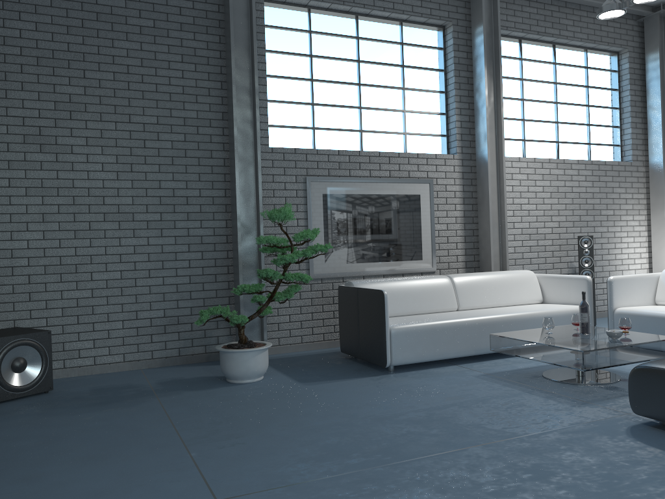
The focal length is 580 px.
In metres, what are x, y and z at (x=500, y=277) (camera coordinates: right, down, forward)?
(1.68, 0.28, 5.75)

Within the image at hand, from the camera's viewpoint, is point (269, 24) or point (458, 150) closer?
point (269, 24)

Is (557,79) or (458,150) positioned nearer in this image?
(458,150)

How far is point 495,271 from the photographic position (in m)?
6.38

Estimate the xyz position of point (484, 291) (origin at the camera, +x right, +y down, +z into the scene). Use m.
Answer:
(1.48, 0.41, 5.61)

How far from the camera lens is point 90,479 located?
259 centimetres

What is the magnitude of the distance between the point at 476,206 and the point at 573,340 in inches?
110

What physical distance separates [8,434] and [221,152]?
2.97 meters

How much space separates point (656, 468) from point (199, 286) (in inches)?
152

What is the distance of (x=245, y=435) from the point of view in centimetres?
314

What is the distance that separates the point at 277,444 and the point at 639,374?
76.2 inches

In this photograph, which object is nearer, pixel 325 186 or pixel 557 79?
pixel 325 186

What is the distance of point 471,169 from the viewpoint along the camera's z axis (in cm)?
654

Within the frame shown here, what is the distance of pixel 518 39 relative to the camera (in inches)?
278

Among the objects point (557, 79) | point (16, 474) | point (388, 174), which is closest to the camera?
point (16, 474)

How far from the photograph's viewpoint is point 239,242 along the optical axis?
202 inches

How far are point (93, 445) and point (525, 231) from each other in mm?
5351

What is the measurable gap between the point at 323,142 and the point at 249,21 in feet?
4.56

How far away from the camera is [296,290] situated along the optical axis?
446 cm

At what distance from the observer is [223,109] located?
539cm

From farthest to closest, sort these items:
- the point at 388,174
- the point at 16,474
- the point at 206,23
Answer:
1. the point at 388,174
2. the point at 206,23
3. the point at 16,474

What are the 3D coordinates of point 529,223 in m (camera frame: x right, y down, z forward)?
(2.35, -0.31, 6.87)

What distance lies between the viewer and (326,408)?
3607 mm
